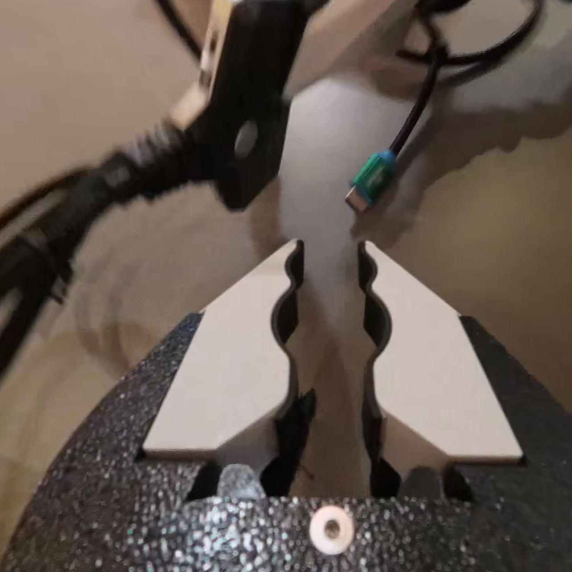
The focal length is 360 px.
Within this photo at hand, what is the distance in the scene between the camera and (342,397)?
176 millimetres

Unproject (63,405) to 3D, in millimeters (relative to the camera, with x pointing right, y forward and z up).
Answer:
(-114, 207, -63)

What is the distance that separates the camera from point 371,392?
7.3 cm

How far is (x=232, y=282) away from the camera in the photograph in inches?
8.37

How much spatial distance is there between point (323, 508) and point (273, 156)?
15.9cm

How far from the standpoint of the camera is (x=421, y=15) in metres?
0.246

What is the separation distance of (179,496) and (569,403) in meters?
0.176

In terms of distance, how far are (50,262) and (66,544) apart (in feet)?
0.273

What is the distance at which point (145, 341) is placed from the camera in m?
0.210

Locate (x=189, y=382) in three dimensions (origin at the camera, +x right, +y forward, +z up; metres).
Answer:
(-0.019, 0.079, -0.020)

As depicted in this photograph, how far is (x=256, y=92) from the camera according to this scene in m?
0.138

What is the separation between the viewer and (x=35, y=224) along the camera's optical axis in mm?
115

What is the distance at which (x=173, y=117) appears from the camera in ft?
0.441

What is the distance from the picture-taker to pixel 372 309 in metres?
0.099

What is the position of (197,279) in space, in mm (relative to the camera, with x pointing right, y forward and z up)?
(-49, 218, 4)

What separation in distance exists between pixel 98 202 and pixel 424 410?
113 millimetres
